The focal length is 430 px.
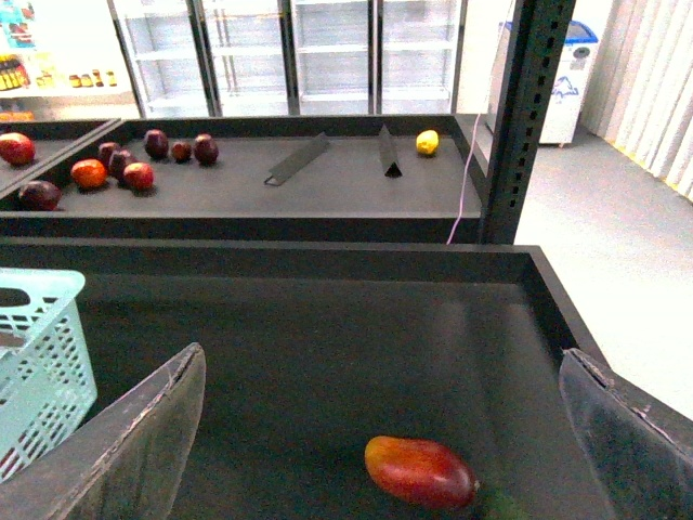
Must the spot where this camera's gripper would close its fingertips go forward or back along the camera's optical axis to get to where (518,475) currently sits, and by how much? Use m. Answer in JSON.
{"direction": "forward", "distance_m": 0.385}

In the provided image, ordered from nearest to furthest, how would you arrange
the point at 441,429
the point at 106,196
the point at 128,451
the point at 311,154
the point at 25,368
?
the point at 128,451, the point at 25,368, the point at 441,429, the point at 106,196, the point at 311,154

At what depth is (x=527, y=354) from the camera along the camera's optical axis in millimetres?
657

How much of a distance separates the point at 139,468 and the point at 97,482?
0.011 m

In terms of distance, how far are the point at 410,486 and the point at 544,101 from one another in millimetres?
577

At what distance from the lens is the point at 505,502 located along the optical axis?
441 mm

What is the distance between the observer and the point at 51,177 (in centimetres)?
115.7

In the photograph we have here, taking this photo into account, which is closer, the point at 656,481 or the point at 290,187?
the point at 656,481

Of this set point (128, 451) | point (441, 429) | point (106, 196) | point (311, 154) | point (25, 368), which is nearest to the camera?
point (128, 451)

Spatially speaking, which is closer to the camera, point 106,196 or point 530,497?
point 530,497

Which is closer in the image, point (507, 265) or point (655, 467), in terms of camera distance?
point (655, 467)

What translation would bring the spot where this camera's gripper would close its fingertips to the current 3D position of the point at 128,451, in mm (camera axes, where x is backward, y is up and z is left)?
(31, -8, 43)

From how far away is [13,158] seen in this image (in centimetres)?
132.9

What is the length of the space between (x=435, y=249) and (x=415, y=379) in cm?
26.0

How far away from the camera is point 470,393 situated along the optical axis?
59.3 cm

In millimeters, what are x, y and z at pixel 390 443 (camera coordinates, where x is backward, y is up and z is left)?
(-498, -207, -50)

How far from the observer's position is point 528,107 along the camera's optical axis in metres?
0.662

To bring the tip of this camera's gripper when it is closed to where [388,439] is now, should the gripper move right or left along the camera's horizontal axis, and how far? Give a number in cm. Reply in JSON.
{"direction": "right", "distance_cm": 4.1}

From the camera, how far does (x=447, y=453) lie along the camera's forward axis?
478 millimetres

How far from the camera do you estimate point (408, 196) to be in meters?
1.089

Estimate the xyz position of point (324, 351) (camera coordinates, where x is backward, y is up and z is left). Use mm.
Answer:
(-671, -134, 35)

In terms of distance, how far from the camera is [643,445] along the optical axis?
7.5 centimetres

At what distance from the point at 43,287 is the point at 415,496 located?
0.505 meters

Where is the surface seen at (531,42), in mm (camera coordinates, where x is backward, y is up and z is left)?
(-617, 321, -266)

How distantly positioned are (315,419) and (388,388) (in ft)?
0.367

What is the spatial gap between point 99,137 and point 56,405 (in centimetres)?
112.0

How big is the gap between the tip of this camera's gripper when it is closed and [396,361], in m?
0.568
